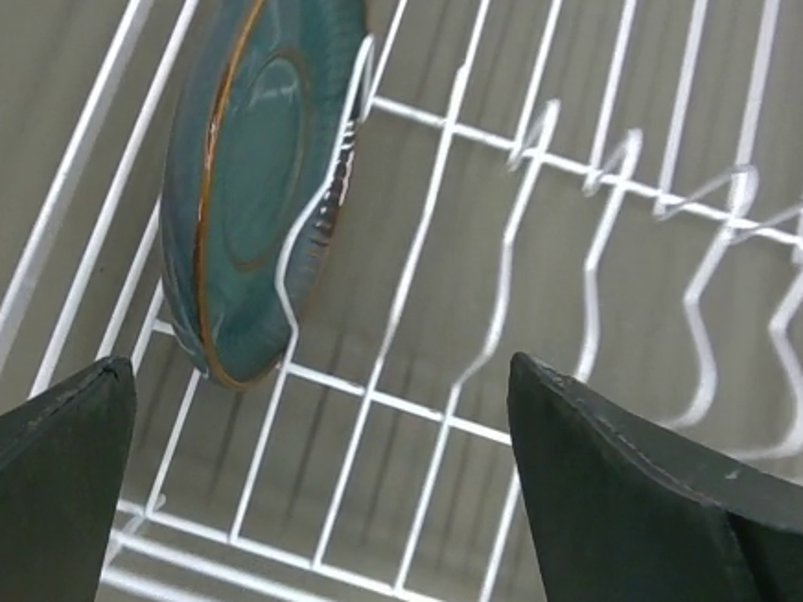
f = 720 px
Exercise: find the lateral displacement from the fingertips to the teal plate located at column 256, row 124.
To line the gripper up with the teal plate located at column 256, row 124, it needs to move 1.8 cm to the left.

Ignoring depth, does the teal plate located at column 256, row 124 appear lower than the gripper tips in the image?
No.

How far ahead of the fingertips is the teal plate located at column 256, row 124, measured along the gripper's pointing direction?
The along-axis distance from the fingertips to the teal plate located at column 256, row 124 works out to 8.4 cm.

